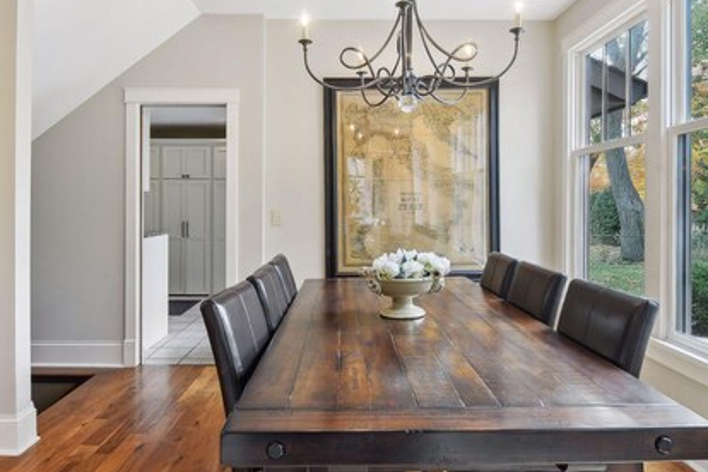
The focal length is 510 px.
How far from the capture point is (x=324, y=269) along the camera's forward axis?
3826mm

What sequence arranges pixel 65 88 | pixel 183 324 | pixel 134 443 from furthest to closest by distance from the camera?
pixel 183 324, pixel 65 88, pixel 134 443

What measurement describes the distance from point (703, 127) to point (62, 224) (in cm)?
396

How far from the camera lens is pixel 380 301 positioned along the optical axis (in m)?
2.35

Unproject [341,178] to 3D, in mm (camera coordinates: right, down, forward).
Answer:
(-98, -434, 3787)

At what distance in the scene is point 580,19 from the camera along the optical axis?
337 cm

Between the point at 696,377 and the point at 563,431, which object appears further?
the point at 696,377

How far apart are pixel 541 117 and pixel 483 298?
1.98 meters

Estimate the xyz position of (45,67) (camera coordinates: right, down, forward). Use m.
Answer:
(-1.91, -1.04, 3.06)

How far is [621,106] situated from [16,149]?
3338mm

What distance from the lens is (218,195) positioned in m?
6.21

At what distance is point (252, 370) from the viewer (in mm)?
1579

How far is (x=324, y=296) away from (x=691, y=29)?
2.23 metres

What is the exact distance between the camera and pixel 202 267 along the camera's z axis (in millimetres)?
6211

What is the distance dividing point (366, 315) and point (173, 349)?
105 inches

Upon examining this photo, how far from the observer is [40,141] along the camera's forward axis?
142 inches

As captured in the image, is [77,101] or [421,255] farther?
[77,101]

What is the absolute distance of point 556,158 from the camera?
150 inches

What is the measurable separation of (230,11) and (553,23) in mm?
2402

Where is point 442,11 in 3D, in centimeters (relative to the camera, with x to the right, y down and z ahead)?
(64, -163, 360)

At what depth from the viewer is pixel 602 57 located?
3313mm

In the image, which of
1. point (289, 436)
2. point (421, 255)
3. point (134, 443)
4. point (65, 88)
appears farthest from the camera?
point (65, 88)

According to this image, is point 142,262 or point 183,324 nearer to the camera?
point 142,262
